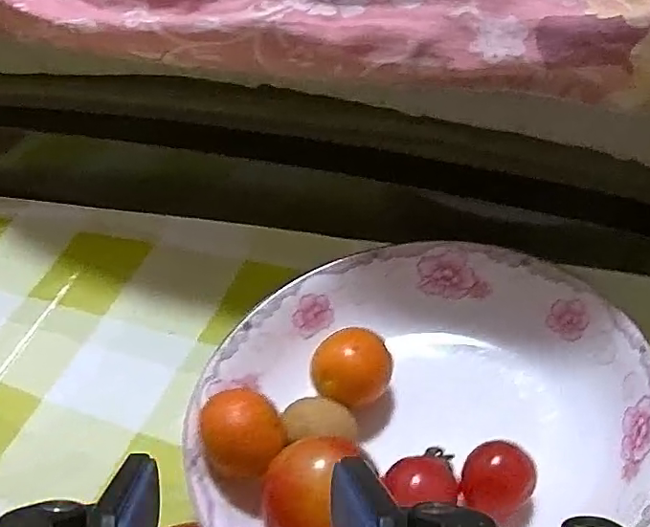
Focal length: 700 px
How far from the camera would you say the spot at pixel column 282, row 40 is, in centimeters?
29.2 centimeters
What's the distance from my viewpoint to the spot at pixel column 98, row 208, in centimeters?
43.4 centimeters
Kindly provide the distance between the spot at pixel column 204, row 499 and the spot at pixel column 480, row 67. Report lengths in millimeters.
193 millimeters
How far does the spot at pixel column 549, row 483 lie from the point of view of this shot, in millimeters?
258 millimeters
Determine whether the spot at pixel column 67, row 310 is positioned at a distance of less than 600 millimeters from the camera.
yes
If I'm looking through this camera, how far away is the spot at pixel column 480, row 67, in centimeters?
26.8 centimeters
